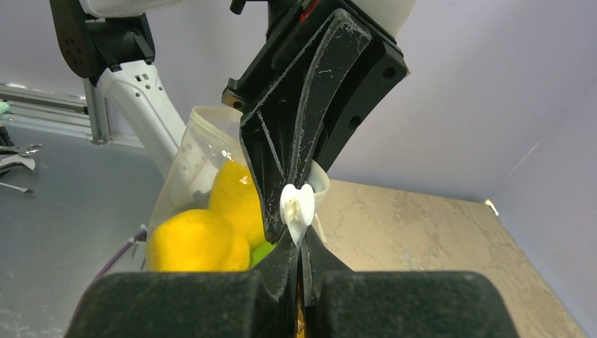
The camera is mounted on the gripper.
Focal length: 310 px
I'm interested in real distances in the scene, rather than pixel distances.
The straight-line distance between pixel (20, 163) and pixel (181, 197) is 50.8 centimeters.
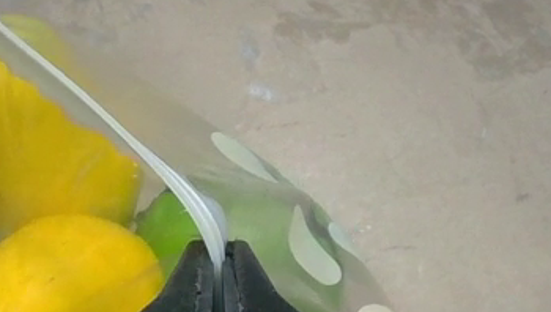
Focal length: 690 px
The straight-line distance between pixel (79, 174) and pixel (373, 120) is 31.8 centimeters.
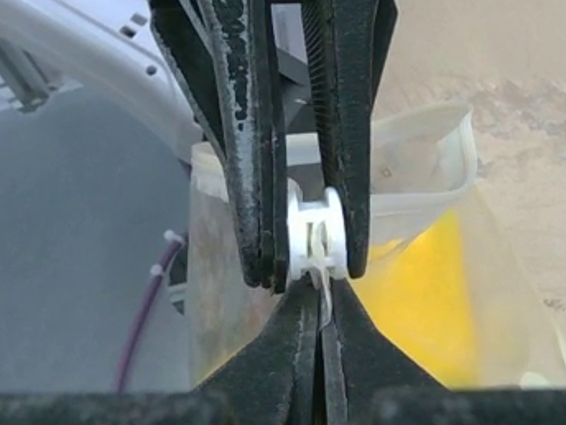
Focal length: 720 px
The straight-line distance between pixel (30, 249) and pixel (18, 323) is 6.8 centimeters.
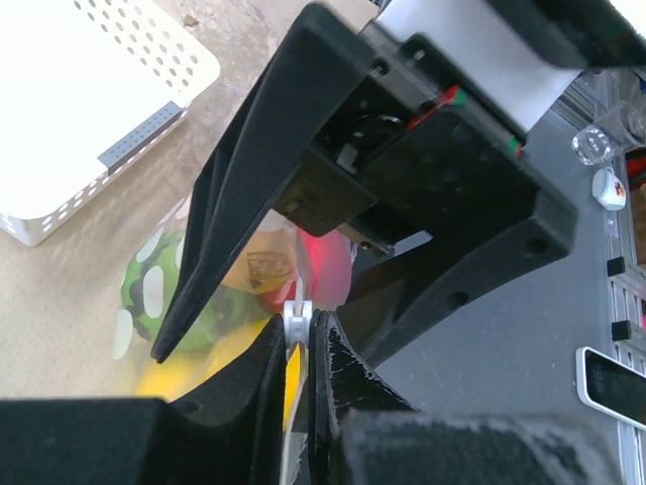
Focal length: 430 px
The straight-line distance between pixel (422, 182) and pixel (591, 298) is 63.8 centimeters.
